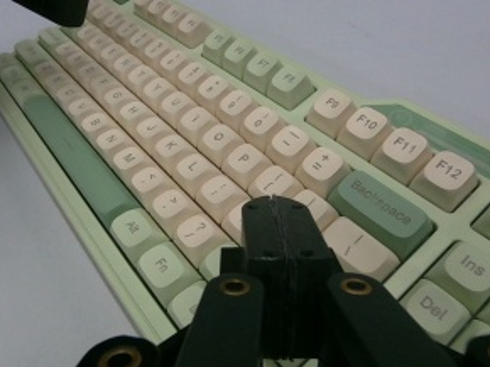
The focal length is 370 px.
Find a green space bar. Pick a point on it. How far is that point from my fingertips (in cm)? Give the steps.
Where the fingertips would meet: at (268, 224), depth ≈ 11.2 cm
Green space bar: at (107, 195), depth ≈ 16.5 cm
Ahead = object depth − fingertip depth = 16.5 − 11.2 = 5.3 cm
Right of the fingertips ≈ -6.8 cm
Down from the fingertips ≈ -1.0 cm
Distance = √(ahead² + right² + down²) = √(5.3² + (-6.8)² + (-1.0)²) = 8.7 cm
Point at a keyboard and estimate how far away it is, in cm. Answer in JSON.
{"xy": [173, 122], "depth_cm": 18.9}
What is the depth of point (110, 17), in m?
0.25
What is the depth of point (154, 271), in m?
0.14
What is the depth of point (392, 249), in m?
0.13
